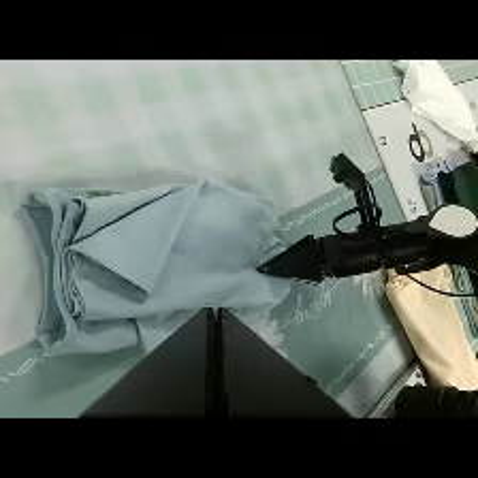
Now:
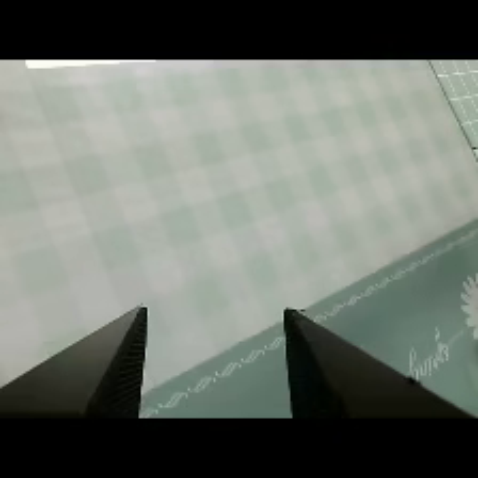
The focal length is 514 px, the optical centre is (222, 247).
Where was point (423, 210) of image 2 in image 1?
[313, 164]
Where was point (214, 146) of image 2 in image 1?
[102, 89]
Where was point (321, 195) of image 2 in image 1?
[214, 146]
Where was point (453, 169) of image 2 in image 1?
[342, 126]
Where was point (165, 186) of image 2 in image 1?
[48, 130]
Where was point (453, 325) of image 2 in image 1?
hidden
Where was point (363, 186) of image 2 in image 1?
[257, 139]
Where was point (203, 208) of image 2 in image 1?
[91, 154]
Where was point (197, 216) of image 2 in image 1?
[84, 163]
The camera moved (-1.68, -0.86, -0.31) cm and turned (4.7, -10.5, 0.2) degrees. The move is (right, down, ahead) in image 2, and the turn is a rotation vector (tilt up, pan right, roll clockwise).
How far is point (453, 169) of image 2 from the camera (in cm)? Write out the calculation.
Match in image 1: (342, 126)
Lens distortion: small
Without the rotation = (342, 126) rotated by (-4.7, 10.5, -0.2) degrees = (444, 163)
Disparity in x = 444 - 453 = -9 px, too small to triangulate
Estimated depth: about 83.9 cm
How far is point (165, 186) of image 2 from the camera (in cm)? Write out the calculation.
Match in image 1: (48, 130)
Lens distortion: small
Without the rotation = (48, 130) rotated by (-4.7, 10.5, -0.2) degrees = (149, 178)
Disparity in x = 149 - 165 = -16 px
Pixels from centre = 149 - 222 = -73 px
Depth = (focal length * move right - pixels from centre * move ahead) / disparity = (514 * (-1.68) - (-73) * (-0.31)) / (-16) = (-863.52 - 22.63) / (-16) = -886.15 / (-16) = 55.4 cm
